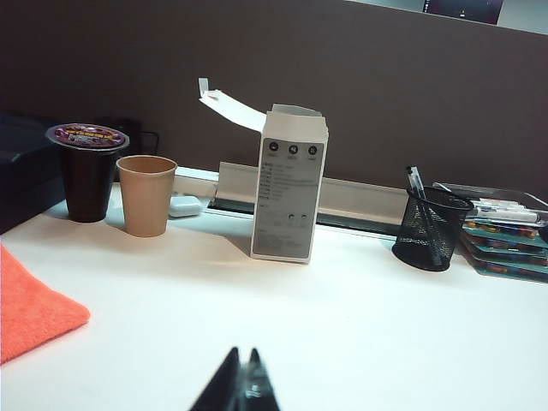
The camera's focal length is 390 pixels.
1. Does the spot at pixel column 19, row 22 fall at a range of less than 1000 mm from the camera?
yes
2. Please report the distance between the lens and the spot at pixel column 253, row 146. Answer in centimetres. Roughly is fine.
Estimated at 73 cm.
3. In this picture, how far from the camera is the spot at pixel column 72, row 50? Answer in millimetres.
676 mm.
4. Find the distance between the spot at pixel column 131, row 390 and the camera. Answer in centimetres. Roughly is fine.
About 30 cm.
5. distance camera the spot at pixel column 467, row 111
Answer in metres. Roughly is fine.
0.68 m or so.
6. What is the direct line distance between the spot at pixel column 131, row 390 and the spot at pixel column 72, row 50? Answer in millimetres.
Best guess: 611 mm.
